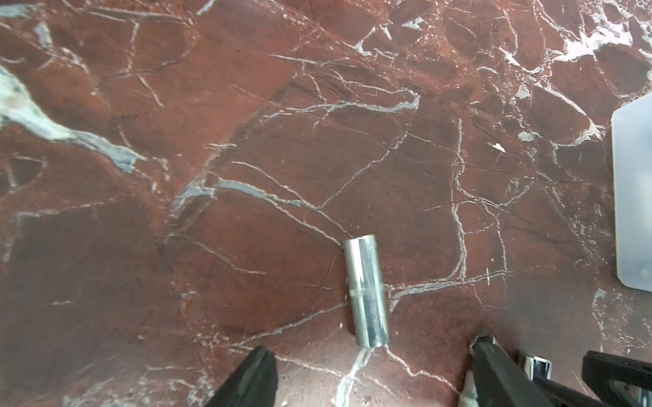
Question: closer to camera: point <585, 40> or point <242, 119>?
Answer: Point <242, 119>.

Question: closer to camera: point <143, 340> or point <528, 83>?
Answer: Point <143, 340>.

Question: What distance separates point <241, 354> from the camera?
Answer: 15.2 cm.

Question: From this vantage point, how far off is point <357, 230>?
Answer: 16.9 cm.

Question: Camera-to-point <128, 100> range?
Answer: 15.5 cm.

